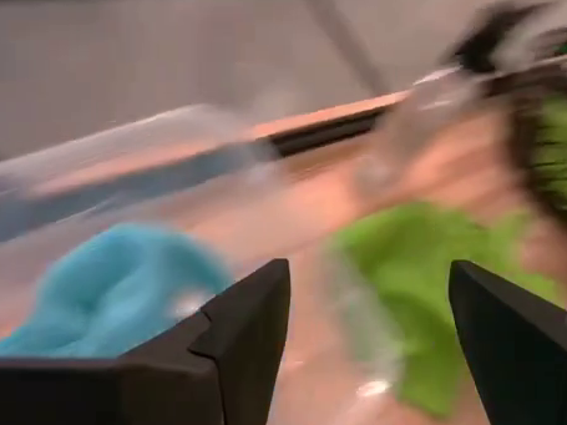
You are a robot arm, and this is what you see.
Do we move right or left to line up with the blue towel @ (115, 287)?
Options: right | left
left
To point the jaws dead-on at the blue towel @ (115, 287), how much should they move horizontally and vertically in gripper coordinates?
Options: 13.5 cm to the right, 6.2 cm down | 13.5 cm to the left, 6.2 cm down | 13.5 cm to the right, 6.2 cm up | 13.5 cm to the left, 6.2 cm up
13.5 cm to the left, 6.2 cm down
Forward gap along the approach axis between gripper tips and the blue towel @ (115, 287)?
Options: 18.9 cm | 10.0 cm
10.0 cm
